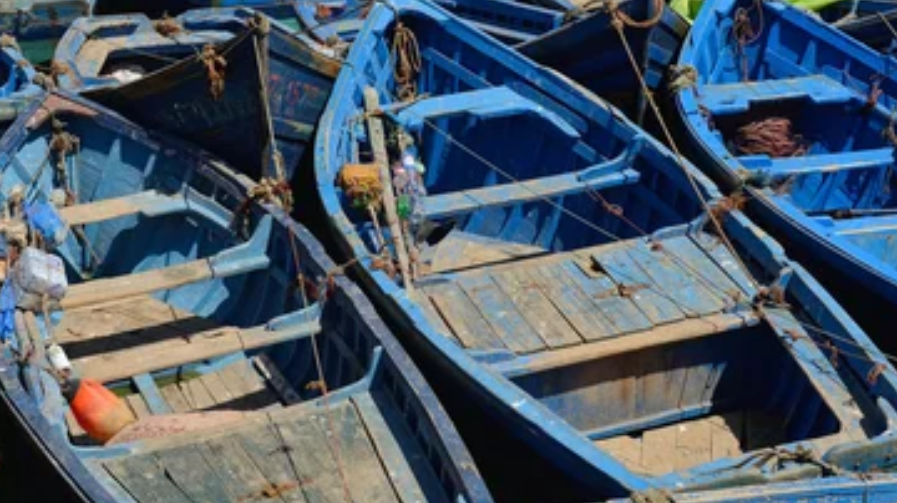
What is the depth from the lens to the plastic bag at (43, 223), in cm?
988.3
